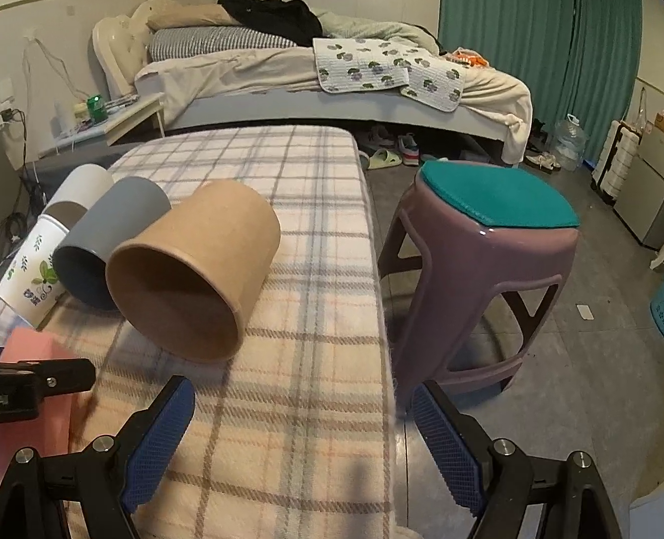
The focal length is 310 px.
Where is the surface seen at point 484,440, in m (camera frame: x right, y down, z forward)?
(0.044, 0.046, 0.070)

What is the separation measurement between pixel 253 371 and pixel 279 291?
0.064m

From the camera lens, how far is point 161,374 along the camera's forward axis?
0.529 feet

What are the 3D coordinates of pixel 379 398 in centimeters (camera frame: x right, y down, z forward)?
(2.7, 7.1, 16.0)

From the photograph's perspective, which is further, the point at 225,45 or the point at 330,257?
the point at 225,45

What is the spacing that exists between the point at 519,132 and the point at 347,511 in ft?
5.366

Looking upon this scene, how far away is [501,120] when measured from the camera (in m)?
1.210

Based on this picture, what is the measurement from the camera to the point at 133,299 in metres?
0.159

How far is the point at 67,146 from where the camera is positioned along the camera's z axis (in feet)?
2.441

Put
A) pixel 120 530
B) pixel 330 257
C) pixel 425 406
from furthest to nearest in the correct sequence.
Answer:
pixel 330 257 → pixel 425 406 → pixel 120 530

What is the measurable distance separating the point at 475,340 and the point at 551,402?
30.3cm

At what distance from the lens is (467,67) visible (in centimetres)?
113.2

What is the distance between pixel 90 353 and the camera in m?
0.164

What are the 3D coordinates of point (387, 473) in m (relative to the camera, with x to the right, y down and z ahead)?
(0.030, 0.101, 0.129)

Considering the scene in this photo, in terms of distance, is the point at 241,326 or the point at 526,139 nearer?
the point at 241,326

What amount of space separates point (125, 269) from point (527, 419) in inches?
34.24

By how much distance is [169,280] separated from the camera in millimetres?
183

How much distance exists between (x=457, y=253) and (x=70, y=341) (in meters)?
0.447

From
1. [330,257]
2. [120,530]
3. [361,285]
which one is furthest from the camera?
[330,257]

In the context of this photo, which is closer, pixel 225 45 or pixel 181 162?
pixel 181 162

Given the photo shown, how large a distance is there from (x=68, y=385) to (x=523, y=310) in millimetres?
823

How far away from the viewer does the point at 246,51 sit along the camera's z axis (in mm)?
1127

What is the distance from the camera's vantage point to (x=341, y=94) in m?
1.203
